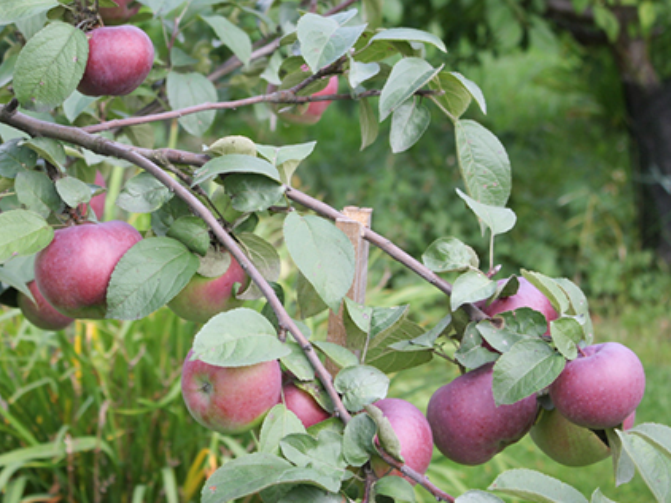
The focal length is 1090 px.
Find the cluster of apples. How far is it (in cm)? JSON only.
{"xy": [550, 427], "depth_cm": 83.0}
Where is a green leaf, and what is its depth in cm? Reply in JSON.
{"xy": [237, 339], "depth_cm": 72.9}
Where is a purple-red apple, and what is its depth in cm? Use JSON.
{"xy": [476, 419], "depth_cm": 79.5}
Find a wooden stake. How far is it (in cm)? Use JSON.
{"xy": [360, 268], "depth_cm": 94.0}
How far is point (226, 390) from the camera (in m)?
0.778
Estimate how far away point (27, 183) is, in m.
0.851
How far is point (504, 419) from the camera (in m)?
0.791
